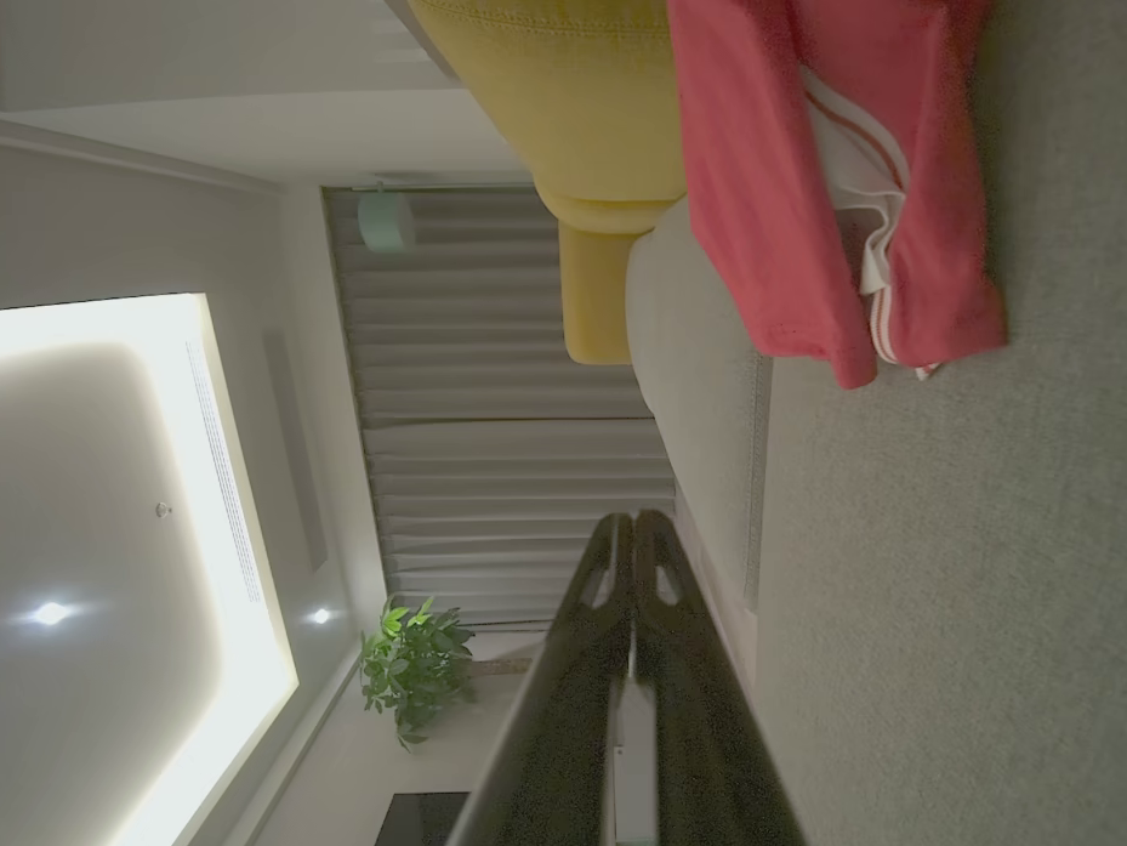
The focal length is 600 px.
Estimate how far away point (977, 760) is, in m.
0.188
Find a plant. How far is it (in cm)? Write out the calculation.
Position in the image: (414, 679)
Endpoints: (414, 614), (419, 743)
Apparent size = sqrt((419 - 414)^2 + (743 - 614)^2) = 129 px
Actual size: about 75.7 cm
Depth = focal length * actual size / apparent size = 600 * 75.7 / 129 = 352.1 cm
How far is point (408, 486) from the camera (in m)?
4.101
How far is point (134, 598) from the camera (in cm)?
228.3
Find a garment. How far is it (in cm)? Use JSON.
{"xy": [883, 47], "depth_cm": 17.0}
